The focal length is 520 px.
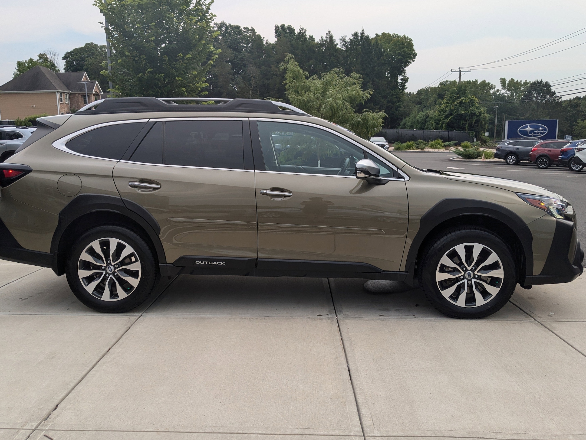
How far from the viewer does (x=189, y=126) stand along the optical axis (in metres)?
4.77

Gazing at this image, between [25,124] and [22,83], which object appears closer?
[25,124]

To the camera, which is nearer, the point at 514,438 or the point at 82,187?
the point at 514,438

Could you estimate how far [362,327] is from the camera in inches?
176

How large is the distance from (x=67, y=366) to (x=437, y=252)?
10.1ft

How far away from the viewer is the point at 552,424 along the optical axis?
304 centimetres

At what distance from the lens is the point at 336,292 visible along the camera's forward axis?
5448 mm

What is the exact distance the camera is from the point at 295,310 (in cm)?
487

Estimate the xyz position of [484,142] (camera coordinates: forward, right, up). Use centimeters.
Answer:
(5786, 2133, 869)

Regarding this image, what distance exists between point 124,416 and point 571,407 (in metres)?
2.73

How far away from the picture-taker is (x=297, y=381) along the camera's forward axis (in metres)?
3.52

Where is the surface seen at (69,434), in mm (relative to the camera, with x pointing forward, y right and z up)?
(2929, -1255, -1205)

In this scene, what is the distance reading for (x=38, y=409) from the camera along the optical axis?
3178 mm

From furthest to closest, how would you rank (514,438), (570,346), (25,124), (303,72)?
(25,124)
(303,72)
(570,346)
(514,438)

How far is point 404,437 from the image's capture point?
115 inches

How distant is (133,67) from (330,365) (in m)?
13.6

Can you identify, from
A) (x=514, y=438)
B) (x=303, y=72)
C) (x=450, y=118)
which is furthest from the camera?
(x=450, y=118)

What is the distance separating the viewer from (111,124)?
4.83 m

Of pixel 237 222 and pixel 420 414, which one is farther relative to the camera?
pixel 237 222

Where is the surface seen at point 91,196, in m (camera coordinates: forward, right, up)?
(4.61, -1.78, 0.21)

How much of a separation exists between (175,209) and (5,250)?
5.41 feet

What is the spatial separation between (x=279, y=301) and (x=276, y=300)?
3cm

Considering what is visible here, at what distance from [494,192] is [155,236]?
3050 mm
